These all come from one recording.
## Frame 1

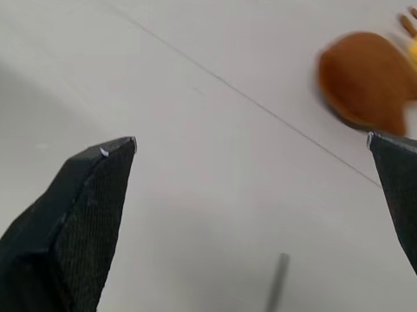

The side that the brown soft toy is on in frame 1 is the right.
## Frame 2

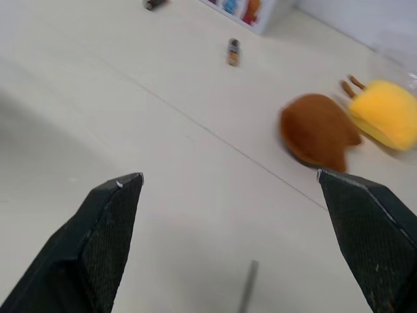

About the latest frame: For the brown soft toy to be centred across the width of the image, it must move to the left.
